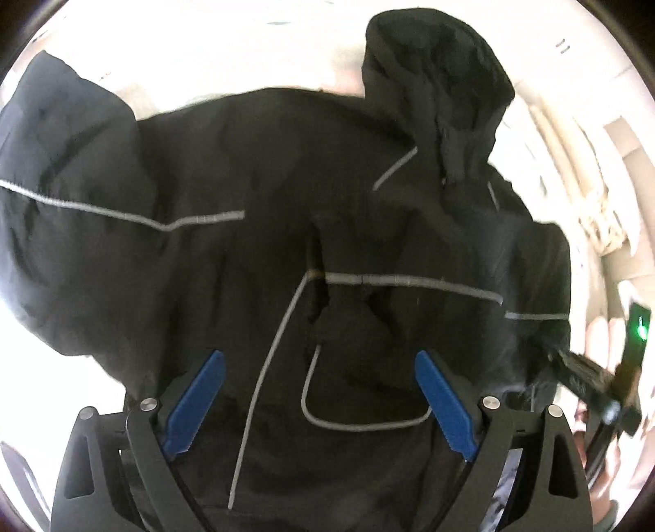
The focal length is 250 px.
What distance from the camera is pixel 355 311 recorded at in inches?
6.80

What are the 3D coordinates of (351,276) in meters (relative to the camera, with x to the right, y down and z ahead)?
(0.019, 0.000, 0.175)

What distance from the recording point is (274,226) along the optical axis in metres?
0.16

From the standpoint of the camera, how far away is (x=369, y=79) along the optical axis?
21.5 centimetres

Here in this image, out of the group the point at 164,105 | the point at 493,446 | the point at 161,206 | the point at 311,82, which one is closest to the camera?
the point at 493,446

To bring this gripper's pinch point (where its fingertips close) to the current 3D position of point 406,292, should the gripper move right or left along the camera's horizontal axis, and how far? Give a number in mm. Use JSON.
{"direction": "right", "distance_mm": 63}

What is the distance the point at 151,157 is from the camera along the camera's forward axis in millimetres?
137

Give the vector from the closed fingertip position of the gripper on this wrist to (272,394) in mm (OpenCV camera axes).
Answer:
(-33, 40, 15)

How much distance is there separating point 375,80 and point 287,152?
15.8 centimetres

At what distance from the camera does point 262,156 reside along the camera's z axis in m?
0.17

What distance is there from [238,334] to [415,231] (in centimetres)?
15.5

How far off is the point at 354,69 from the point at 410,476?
48.6 centimetres

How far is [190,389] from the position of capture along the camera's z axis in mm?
76

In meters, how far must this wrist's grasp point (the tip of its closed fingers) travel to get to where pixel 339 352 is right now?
0.04

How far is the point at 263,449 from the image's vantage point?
13.3 centimetres

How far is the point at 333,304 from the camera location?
16.8cm

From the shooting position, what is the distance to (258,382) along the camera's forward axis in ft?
0.47

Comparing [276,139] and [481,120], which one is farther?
[481,120]

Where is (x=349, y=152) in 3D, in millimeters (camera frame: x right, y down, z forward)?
(22, -104, 193)

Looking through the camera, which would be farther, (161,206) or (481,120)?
(481,120)

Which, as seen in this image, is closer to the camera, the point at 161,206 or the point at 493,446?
the point at 493,446

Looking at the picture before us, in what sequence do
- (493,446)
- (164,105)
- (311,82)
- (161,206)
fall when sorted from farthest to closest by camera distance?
(311,82)
(164,105)
(161,206)
(493,446)

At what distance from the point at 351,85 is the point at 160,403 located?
35.8cm

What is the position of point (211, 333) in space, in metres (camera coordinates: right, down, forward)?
(-0.067, 0.034, 0.137)

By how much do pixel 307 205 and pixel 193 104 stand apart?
0.543ft

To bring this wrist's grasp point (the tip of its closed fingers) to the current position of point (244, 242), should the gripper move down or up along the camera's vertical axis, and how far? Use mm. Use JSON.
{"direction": "up", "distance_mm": 56}

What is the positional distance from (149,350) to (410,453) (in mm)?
210
